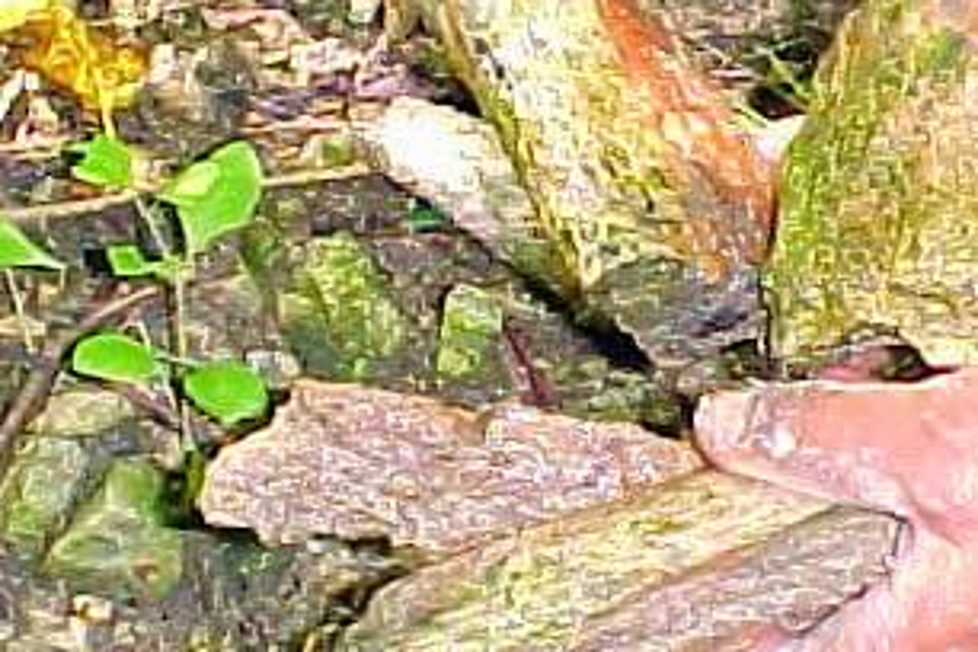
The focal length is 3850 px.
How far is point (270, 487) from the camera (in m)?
1.022
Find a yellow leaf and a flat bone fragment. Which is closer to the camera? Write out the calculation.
Yellow leaf: pixel (17, 11), depth ≈ 121.4 cm
Flat bone fragment: pixel (423, 471), depth ≈ 103.2 cm
Comparison: 103.2 < 121.4
Closer to the camera: flat bone fragment
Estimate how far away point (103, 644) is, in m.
1.128
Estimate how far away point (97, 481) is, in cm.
114.6
